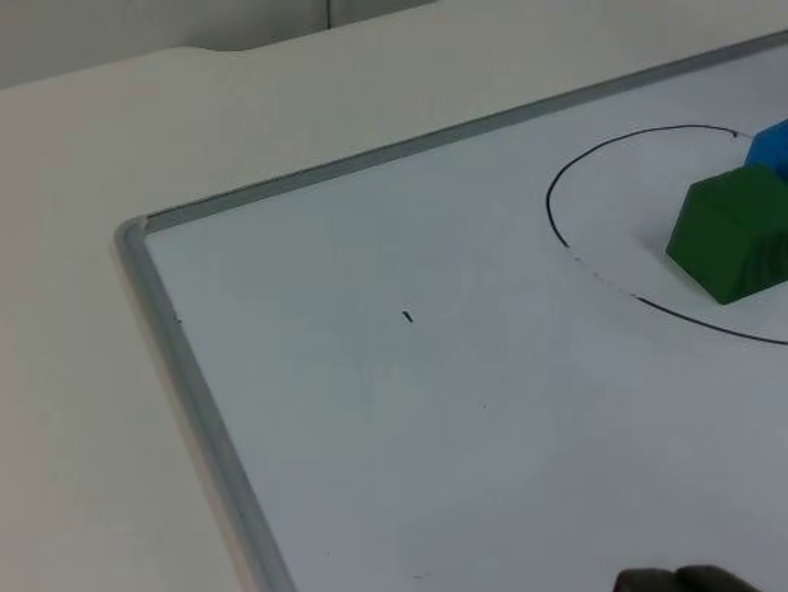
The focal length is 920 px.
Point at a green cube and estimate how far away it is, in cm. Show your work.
Location: (729, 242)
Endpoints: (727, 174), (727, 302)
Apparent size = 302 - 174 = 128 px
Physical size ≈ 7.0 cm
Distance from the camera = focal length · physical size / apparent size = 920 · 7.0 / 128 = 50.3 cm
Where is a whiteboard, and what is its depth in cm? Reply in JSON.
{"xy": [477, 411], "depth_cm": 47.7}
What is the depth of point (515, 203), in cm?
58.4
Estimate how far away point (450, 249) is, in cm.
55.8
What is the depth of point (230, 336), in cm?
52.0
